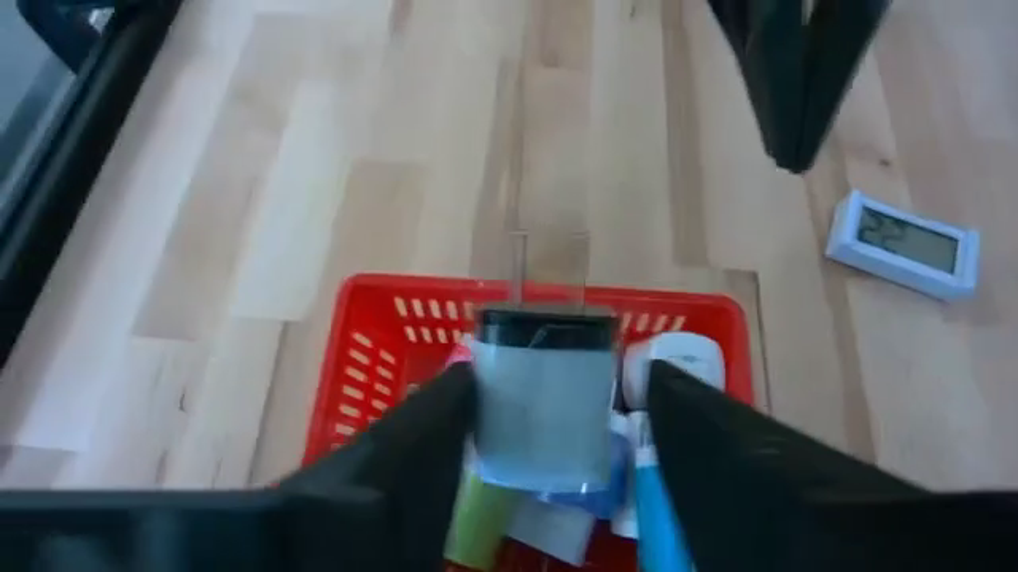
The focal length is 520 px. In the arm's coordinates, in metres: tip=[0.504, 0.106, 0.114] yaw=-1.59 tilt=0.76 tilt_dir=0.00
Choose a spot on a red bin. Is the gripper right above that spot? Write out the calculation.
Red bin: at (384, 302)
Going straight down, the gripper lands at: (561, 380)
Gap right in the picture ≈ -0.063 m
Gap up in the picture ≈ 0.051 m
Picture right, in the arm's axes = (cos(yaw), sin(yaw)) = (cos(-1.59), sin(-1.59)) = (-0.019, -1.000)
Picture up, in the arm's axes = (-sin(yaw), cos(yaw)) = (1.000, -0.019)
Move = gap right × picture right + gap up × picture up = -0.063 × (-0.019, -1.000) + 0.051 × (1.000, -0.019) = (0.052, 0.062) m
New position = tip + move = (0.504, 0.106) + (0.052, 0.062) = (0.556, 0.168) m
Length of the move = √(0.052² + 0.062²) = 0.081 m
Lined up (within 0.02 m)? 0.081 ≥ 0.02, so no
